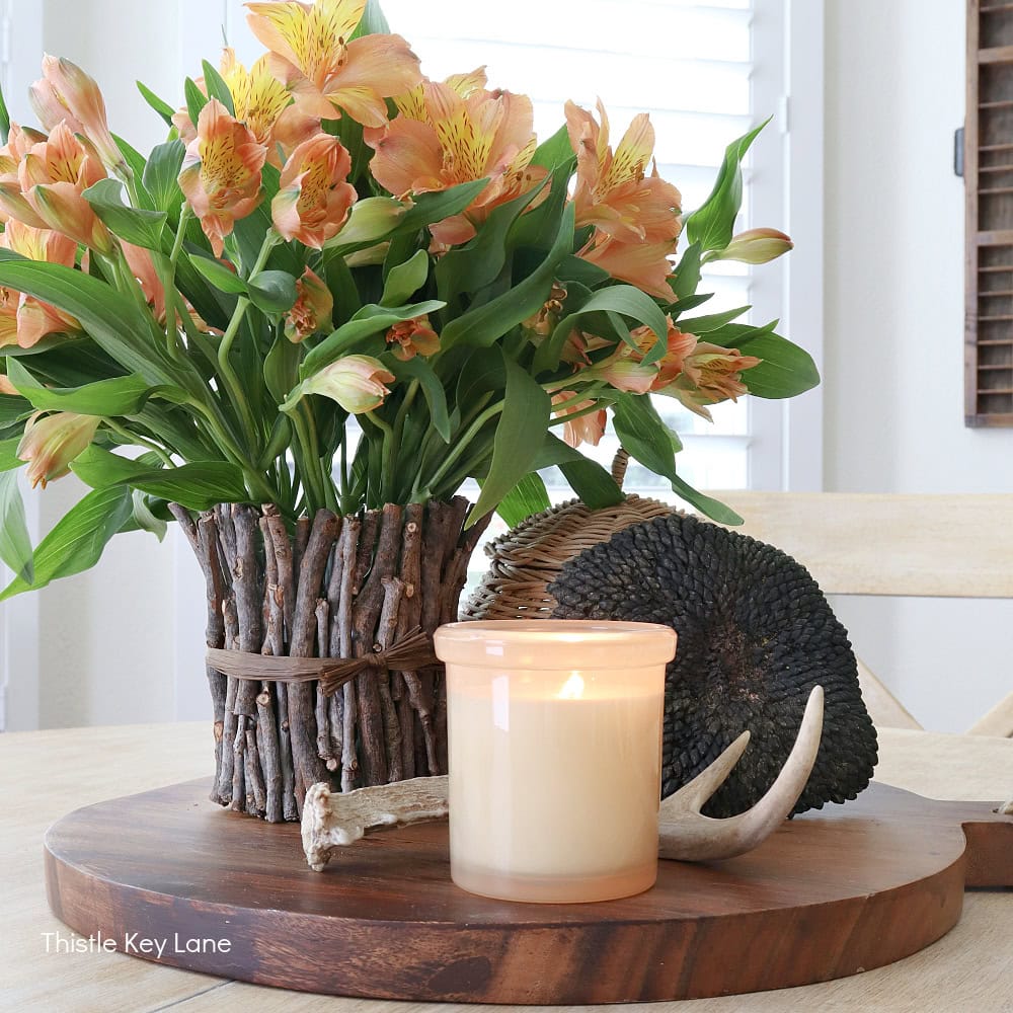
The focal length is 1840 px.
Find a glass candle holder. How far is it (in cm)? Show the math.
Pixel: (554, 757)
Endpoints: (554, 901), (556, 621)
Size in the image = √((556 − 554)² + (901 − 621)²) = 280 px
Physical size ≈ 10.3 cm
Distance from the camera = focal length × physical size / size in the image = 1840 × 10.3 / 280 = 67.7 cm
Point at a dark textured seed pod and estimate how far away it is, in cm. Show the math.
Pixel: (730, 653)
Endpoints: (621, 532), (858, 790)
Size in the image = √((858 − 621)² + (790 − 532)²) = 350 px
Physical size ≈ 15.3 cm
Distance from the camera = focal length × physical size / size in the image = 1840 × 15.3 / 350 = 80.4 cm
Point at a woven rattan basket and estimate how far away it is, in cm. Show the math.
Pixel: (549, 552)
Endpoints: (460, 617), (634, 495)
Size in the image = √((634 − 460)² + (617 − 495)²) = 213 px
Physical size ≈ 10.0 cm
Distance from the camera = focal length × physical size / size in the image = 1840 × 10.0 / 213 = 86.4 cm
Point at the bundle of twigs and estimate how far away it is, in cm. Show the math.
Pixel: (325, 621)
Endpoints: (283, 819), (365, 512)
Size in the image = √((365 − 283)² + (819 − 512)²) = 318 px
Physical size ≈ 13.5 cm
Distance from the camera = focal length × physical size / size in the image = 1840 × 13.5 / 318 = 78.1 cm
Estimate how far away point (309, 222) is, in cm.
69.6
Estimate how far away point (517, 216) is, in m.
0.756
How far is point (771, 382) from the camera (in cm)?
86.4
